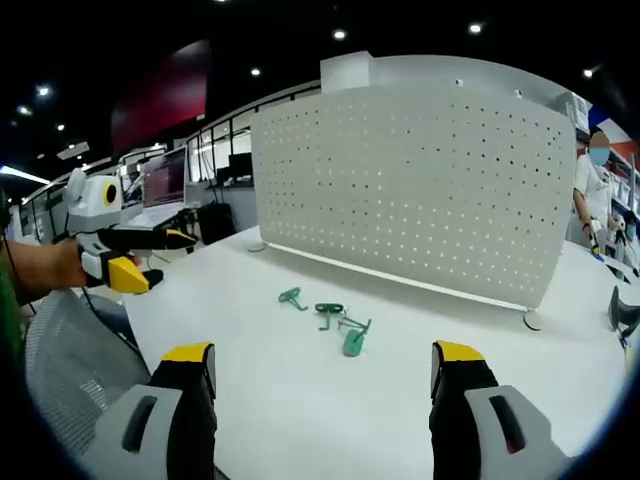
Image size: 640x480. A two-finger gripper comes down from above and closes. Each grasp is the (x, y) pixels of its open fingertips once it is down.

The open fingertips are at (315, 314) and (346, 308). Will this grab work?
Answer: No

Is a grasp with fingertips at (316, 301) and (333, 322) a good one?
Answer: Yes

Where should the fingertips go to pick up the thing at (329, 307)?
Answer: [[329, 302], [333, 322]]

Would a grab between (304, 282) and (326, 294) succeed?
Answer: No

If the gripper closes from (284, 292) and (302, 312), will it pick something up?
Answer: Yes

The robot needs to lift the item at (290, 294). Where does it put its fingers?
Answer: [[275, 296], [306, 300]]

